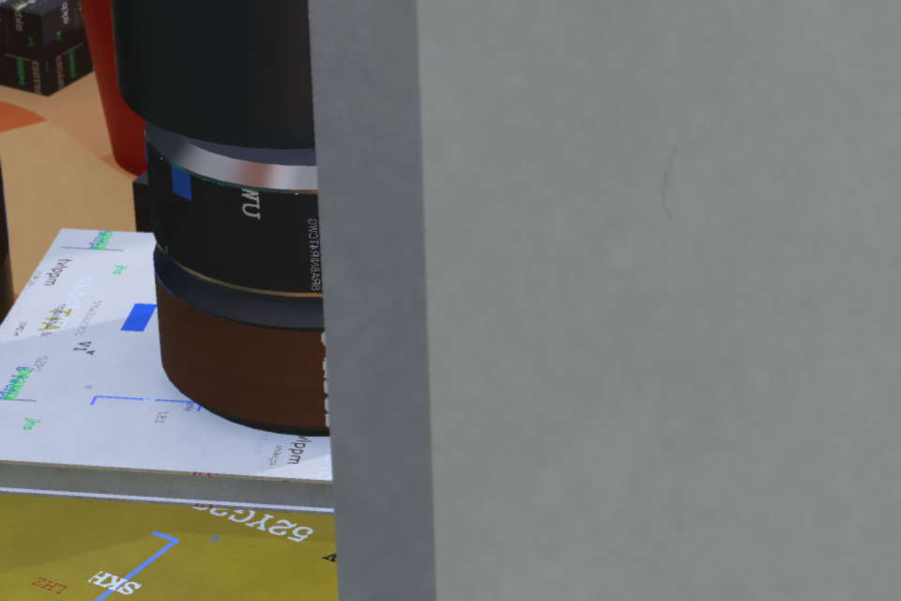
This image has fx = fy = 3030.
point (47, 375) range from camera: 74.2 centimeters
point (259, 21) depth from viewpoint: 67.4 centimeters
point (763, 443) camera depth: 38.6 centimeters
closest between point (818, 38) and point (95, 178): Point (818, 38)
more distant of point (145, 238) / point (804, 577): Point (145, 238)
